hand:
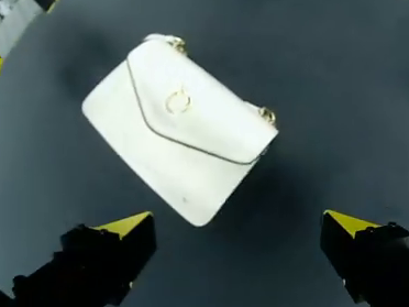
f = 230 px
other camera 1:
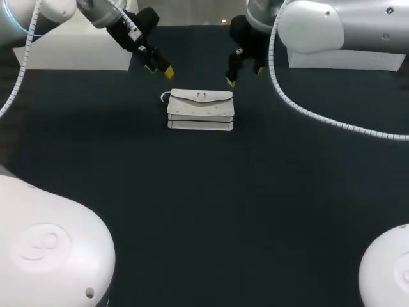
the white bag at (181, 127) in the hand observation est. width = 130 millimetres
